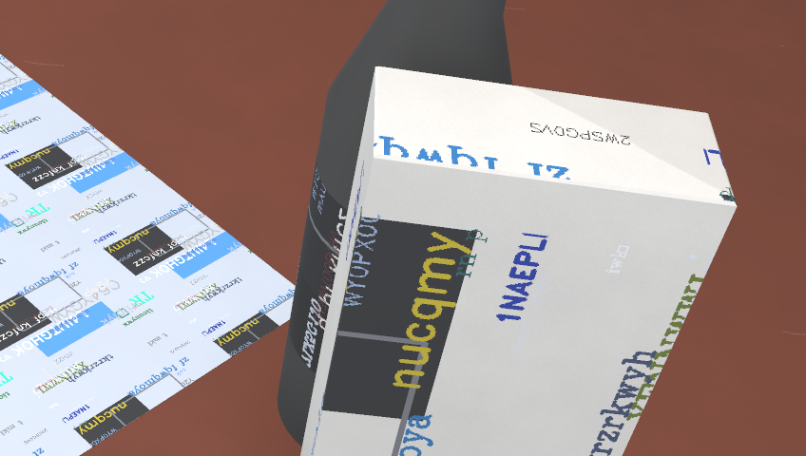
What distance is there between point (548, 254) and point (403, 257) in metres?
0.038

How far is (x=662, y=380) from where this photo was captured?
515mm

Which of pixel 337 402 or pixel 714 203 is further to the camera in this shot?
pixel 337 402

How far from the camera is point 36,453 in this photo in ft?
1.430

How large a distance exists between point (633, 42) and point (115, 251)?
0.333 meters

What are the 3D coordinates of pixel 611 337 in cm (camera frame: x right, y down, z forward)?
(5.8, 3.1, 35.2)

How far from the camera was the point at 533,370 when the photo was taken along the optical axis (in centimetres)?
36.1

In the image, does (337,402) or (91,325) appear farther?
(91,325)

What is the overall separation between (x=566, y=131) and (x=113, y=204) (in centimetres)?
26.4

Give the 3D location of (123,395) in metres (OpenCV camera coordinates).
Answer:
(-0.102, 0.061, 0.461)

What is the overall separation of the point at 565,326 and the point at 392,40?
3.68 inches

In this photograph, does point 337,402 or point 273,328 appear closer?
point 337,402

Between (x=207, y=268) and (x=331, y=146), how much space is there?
0.155m

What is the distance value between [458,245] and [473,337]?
0.035m

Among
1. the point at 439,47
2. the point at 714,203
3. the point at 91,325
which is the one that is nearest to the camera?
the point at 714,203

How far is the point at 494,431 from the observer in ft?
1.243

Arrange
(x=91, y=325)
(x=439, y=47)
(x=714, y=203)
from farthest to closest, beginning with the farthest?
(x=91, y=325) → (x=439, y=47) → (x=714, y=203)

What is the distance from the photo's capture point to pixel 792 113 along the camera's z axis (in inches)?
26.86

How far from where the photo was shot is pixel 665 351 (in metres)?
0.356

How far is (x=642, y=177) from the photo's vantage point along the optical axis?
12.63 inches

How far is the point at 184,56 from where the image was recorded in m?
0.624

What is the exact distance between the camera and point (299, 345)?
0.434m

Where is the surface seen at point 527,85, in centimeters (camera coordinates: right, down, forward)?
(6.5, -7.4, 65.8)
